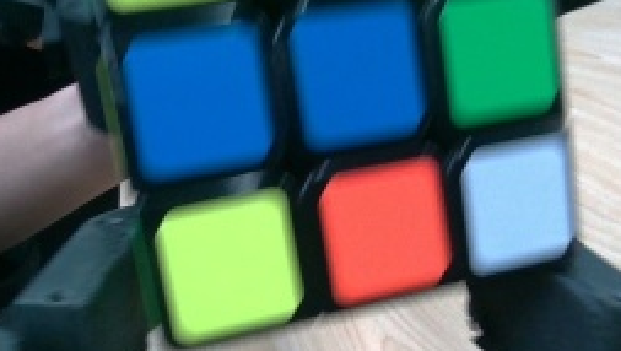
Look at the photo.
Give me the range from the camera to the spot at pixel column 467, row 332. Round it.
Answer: ~23 centimeters.
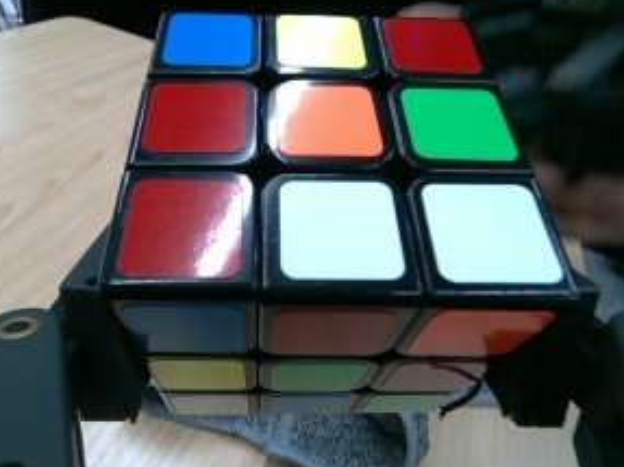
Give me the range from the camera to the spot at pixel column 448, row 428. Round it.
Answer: ~23 centimeters.
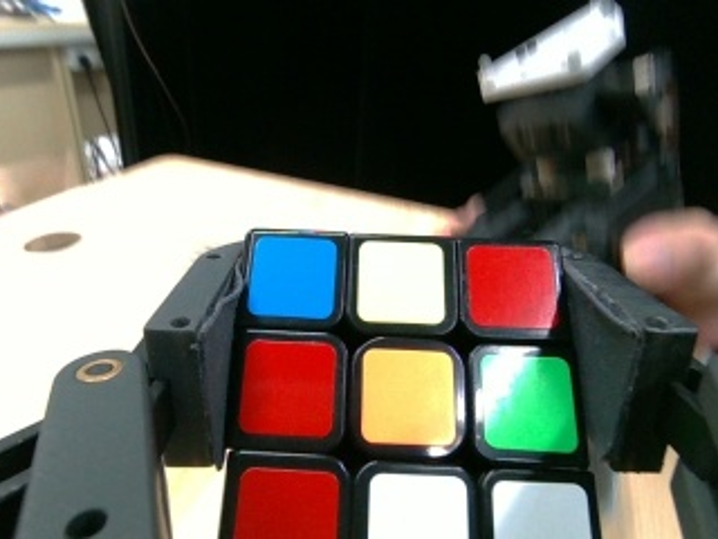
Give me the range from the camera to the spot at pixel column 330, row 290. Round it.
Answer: ~9 centimeters.
